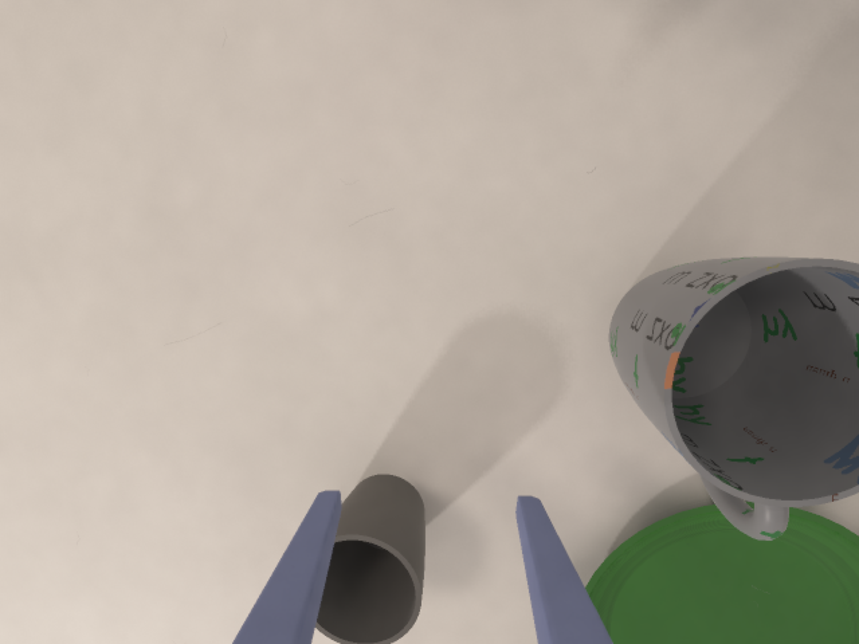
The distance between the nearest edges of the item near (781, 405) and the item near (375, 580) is 11.3 cm.
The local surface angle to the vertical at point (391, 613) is 3°.
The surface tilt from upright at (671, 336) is 1°.
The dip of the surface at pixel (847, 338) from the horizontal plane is 88°.
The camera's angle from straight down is 11°.
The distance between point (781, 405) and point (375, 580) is 20.4 cm.
